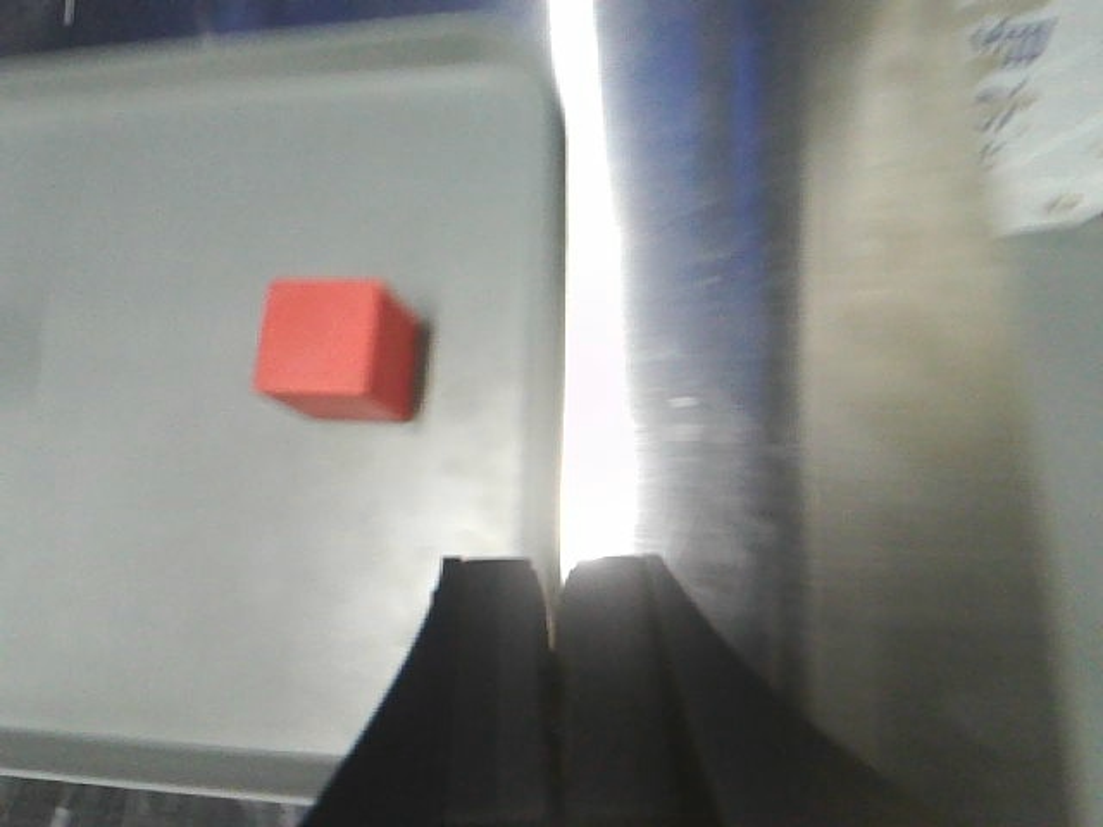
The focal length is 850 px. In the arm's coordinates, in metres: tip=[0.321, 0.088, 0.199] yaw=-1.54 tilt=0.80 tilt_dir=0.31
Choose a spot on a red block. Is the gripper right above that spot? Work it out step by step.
Red block: at (336, 350)
Going straight down, the gripper lands at: (552, 592)
Offset right in the picture ≈ -0.088 m
Offset up in the picture ≈ 0.086 m
Picture right, in the arm's axes = (cos(yaw), sin(yaw)) = (cos(-1.54), sin(-1.54)) = (0.031, -1.000)
Picture up, in the arm's axes = (-sin(yaw), cos(yaw)) = (1.000, 0.031)
Move = offset right × picture right + offset up × picture up = -0.088 × (0.031, -1.000) + 0.086 × (1.000, 0.031) = (0.083, 0.091) m
Goal = tip + move = (0.321, 0.088) + (0.083, 0.091) = (0.404, 0.179) m
Length of the move = √(0.083² + 0.091²) = 0.123 m
Lined up (within 0.02 m)? 0.123 ≥ 0.02, so no
